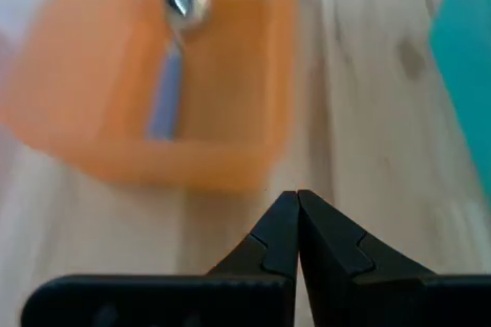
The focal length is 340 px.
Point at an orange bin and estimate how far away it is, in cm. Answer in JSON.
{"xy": [76, 99], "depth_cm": 20.0}
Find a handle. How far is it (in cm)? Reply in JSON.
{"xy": [165, 114], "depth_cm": 21.4}
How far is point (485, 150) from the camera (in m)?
0.202
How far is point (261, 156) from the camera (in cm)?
14.6
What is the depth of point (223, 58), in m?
0.244
